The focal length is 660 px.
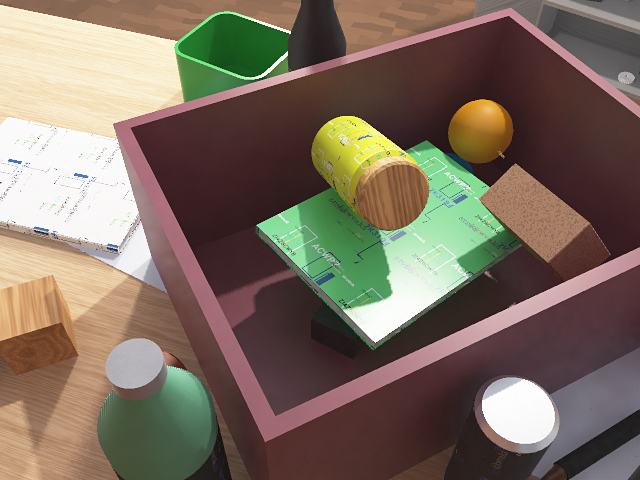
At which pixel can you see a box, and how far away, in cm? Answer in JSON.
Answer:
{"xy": [544, 224], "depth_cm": 51.0}

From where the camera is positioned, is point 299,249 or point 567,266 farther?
point 299,249

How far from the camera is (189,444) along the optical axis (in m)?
0.376

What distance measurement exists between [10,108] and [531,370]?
0.678 meters

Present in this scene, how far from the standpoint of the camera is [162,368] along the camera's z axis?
0.345 meters

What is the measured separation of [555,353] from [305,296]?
0.235m

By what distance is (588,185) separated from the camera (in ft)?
2.050

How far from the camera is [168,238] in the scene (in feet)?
1.486

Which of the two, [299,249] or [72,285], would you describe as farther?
[72,285]

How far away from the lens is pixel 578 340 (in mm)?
497

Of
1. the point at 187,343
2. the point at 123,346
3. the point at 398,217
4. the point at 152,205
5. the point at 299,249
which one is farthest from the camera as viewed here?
the point at 187,343

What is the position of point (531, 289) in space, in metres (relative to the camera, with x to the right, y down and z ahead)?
(0.204, 0.048, 0.636)

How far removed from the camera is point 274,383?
22.33 inches

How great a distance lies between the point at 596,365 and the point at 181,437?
1.232 feet

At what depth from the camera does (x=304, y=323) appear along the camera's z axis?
1.993 ft

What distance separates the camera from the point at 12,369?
0.566m

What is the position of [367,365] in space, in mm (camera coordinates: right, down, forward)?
(42, 110, 580)

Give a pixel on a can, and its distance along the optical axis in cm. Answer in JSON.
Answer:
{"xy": [504, 431], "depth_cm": 40.4}

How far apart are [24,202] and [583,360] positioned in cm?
56.5
